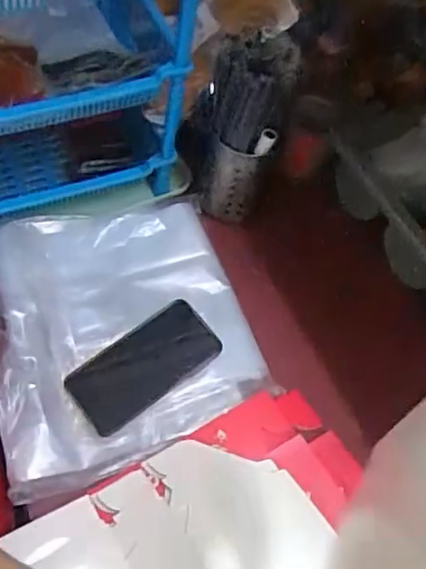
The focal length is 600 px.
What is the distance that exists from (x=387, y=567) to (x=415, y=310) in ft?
1.06

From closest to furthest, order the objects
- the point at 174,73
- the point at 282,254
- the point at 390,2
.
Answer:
the point at 174,73 → the point at 390,2 → the point at 282,254

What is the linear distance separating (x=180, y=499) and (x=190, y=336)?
0.576 ft

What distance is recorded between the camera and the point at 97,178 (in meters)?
0.76

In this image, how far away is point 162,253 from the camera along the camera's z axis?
0.75 m

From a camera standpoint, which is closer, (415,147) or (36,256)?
(36,256)

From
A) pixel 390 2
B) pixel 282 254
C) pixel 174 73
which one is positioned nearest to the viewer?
pixel 174 73

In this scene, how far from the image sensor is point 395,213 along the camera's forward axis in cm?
77.4

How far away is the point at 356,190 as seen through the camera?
0.76 m

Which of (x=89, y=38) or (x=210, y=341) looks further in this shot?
(x=89, y=38)

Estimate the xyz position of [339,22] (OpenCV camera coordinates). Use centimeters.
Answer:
(14.2, -29.7, 71.6)

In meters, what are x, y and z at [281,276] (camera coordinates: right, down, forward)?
(0.090, -0.009, 0.822)

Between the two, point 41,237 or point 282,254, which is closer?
point 41,237

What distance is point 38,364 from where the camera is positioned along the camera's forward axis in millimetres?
636

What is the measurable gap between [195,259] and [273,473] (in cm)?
27.6

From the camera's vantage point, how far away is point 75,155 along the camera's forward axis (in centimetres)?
80.1

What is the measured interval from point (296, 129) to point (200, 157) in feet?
0.41

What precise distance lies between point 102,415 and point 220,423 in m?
0.13

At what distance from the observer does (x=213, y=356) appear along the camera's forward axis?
0.66m

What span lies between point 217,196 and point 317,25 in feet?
0.73

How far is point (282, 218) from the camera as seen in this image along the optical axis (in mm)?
779

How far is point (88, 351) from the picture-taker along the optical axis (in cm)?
65.4

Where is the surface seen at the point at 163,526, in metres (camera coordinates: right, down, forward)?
(-0.048, 0.235, 0.570)
